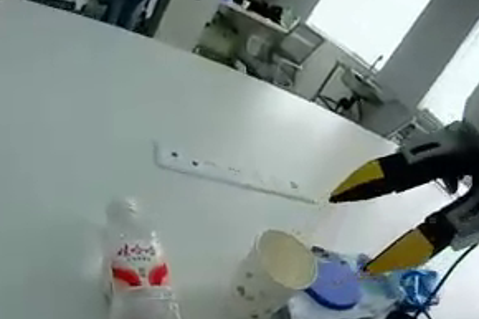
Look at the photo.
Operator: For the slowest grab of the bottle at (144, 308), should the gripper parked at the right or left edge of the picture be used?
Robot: right
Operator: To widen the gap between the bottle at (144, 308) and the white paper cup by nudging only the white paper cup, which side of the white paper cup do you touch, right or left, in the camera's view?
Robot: left
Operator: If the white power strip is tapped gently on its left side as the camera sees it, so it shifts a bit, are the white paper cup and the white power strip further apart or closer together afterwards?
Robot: closer together
